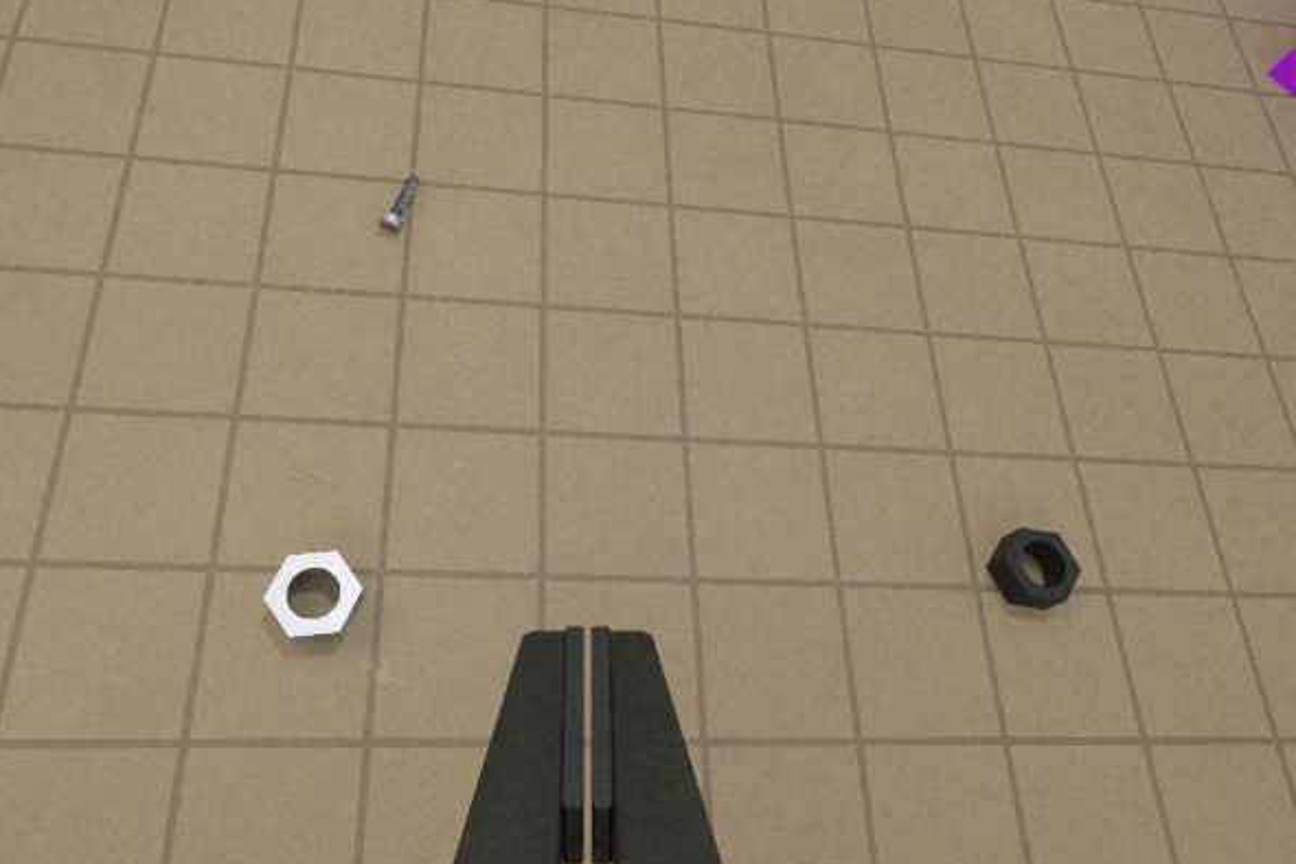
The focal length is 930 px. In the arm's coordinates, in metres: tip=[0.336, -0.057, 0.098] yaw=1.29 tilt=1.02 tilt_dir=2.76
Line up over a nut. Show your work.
Nut: pixel (297, 577)
Spot straight below the gripper: (529, 721)
Offset right in the picture: about -0.047 m
Offset up in the picture: about 0.026 m
Picture right, in the arm's axes = (cos(yaw), sin(yaw)) = (cos(1.29), sin(1.29)) = (0.277, 0.961)
Picture up, in the arm's axes = (-sin(yaw), cos(yaw)) = (-0.961, 0.277)
Move = offset right * picture right + offset up * picture up = -0.047 * (0.277, 0.961) + 0.026 * (-0.961, 0.277) = (-0.038, -0.038) m
New position = tip + move = (0.336, -0.057) + (-0.038, -0.038) = (0.298, -0.095) m
Distance to move = sqrt((-0.038)^2 + (-0.038)^2) = 0.054 m
Lined up already (within 0.02 m)? 0.054 >= 0.02, so no
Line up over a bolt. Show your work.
Bolt: pixel (398, 209)
Spot straight below the gripper: (529, 721)
Offset right in the picture: about -0.035 m
Offset up in the picture: about 0.119 m
Picture right, in the arm's axes = (cos(yaw), sin(yaw)) = (cos(1.29), sin(1.29)) = (0.277, 0.961)
Picture up, in the arm's axes = (-sin(yaw), cos(yaw)) = (-0.961, 0.277)
Move = offset right * picture right + offset up * picture up = -0.035 * (0.277, 0.961) + 0.119 * (-0.961, 0.277) = (-0.124, -0.001) m
New position = tip + move = (0.336, -0.057) + (-0.124, -0.001) = (0.212, -0.058) m
Distance to move = sqrt((-0.124)^2 + (-0.001)^2) = 0.124 m
Lined up already (within 0.02 m)? 0.124 >= 0.02, so no
